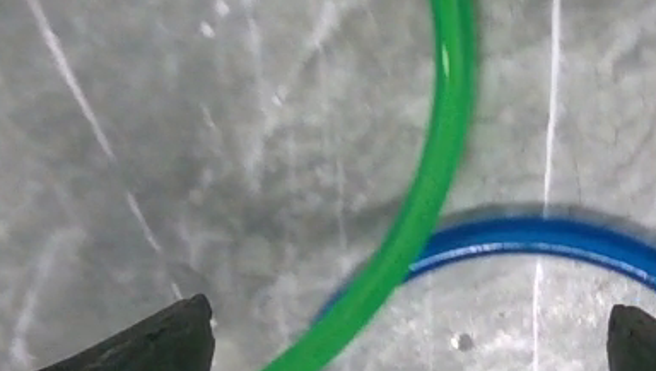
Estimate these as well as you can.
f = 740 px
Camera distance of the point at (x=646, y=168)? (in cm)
21.9 cm
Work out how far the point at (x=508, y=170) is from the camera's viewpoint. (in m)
0.240 m
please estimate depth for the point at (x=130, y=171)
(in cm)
31.4 cm
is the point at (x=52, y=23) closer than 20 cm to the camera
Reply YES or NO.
NO
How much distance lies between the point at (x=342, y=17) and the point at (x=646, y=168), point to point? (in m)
0.110 m
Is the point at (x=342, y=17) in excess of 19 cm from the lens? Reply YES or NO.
YES
